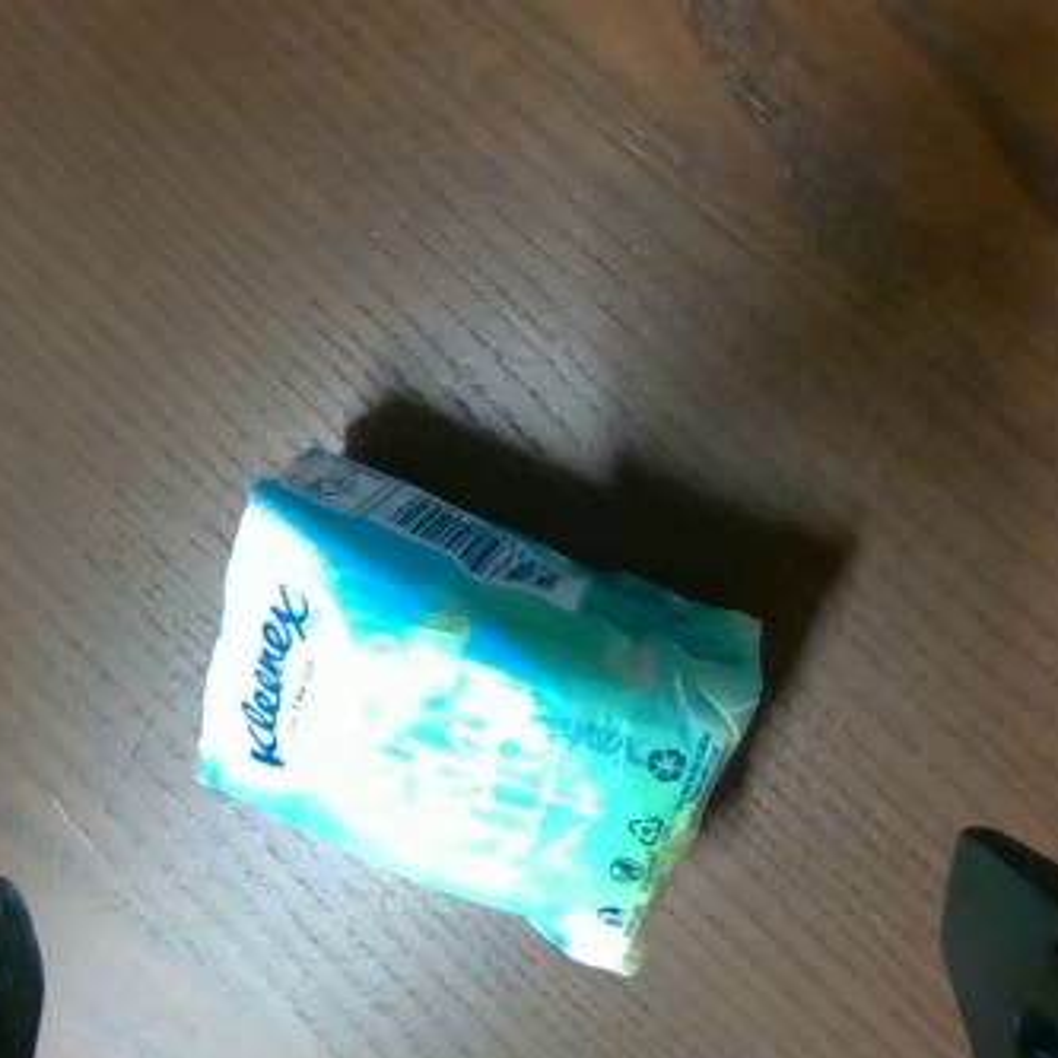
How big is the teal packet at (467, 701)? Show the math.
Actual size ≈ 7.1 cm
Edges: (226, 594), (703, 806)
Apparent size = √((703 − 226)² + (806 − 594)²) = 522 px
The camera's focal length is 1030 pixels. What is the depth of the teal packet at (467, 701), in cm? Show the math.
Distance = focal length × actual size ÷ apparent size = 1030 × 7.1 ÷ 522 = 14.0 cm
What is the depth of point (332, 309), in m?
0.159
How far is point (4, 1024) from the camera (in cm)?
8.9
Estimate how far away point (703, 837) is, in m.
0.167
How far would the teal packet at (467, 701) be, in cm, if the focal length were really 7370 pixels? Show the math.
Distance = focal length × actual size ÷ apparent size = 7370 × 7.1 ÷ 522 = 100.2 cm
